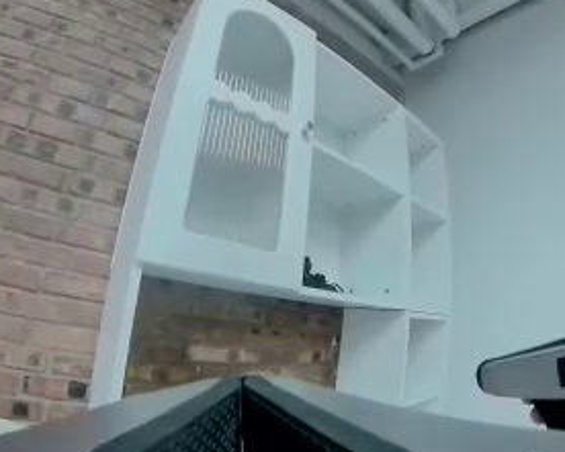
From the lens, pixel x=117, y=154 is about 68.6 cm away.
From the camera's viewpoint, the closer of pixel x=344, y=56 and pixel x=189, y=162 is pixel x=189, y=162.
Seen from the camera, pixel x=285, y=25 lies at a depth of 66.5 cm.
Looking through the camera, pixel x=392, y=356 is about 79.6 cm away.
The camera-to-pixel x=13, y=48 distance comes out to 53.4 cm.
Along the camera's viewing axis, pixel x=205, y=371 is 74.8 cm out.
